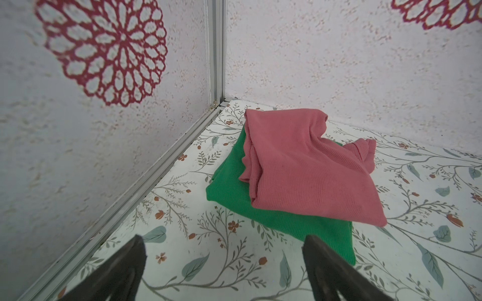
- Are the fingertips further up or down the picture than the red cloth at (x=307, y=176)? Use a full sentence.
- In the picture, the fingertips appear further down.
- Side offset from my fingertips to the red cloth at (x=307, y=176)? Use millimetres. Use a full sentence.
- Taken left-right from the claw, the red cloth at (x=307, y=176) is located 83 mm to the right.
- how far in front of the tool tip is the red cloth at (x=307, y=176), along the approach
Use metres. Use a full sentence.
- For the fingertips to be even with the red cloth at (x=307, y=176), the arm must advance 0.079 m.
